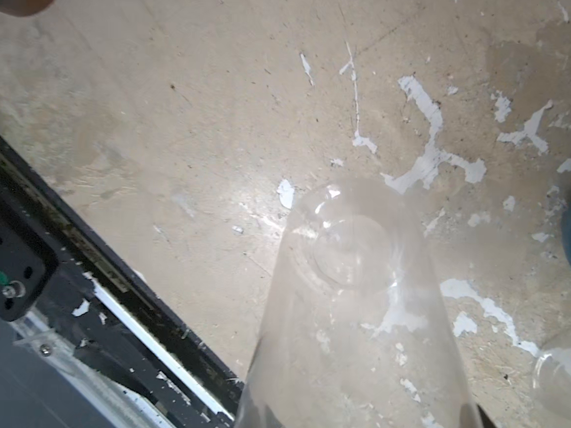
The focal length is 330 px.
distance from camera to the spot at pixel column 470, row 245 (cm): 18
which nearer the spot at pixel column 555, row 158 vs the spot at pixel column 198, row 45: spot at pixel column 555, row 158
depth reading for the table located at column 191, row 97 (cm): 24
the spot at pixel column 471, row 152 depth from viewpoint (cm): 18
the spot at pixel column 13, row 60 depth estimate (cm): 28
